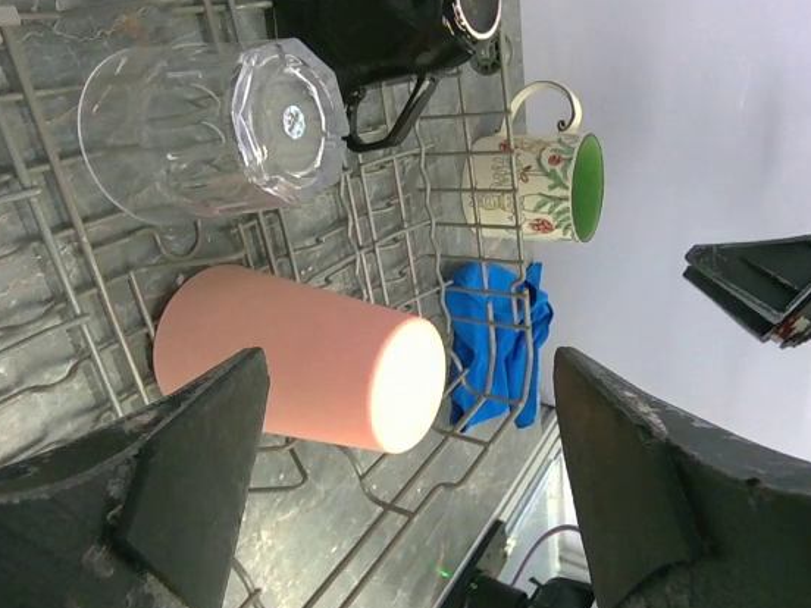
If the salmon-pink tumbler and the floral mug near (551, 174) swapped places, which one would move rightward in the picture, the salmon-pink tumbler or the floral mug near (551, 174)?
the salmon-pink tumbler
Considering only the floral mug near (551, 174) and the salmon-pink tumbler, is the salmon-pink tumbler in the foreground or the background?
the foreground
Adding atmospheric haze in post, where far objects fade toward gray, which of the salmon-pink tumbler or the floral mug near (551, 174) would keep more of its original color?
the salmon-pink tumbler
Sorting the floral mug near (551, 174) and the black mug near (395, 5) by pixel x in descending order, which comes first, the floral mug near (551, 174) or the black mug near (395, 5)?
the floral mug
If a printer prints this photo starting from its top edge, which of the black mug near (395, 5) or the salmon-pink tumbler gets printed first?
the black mug
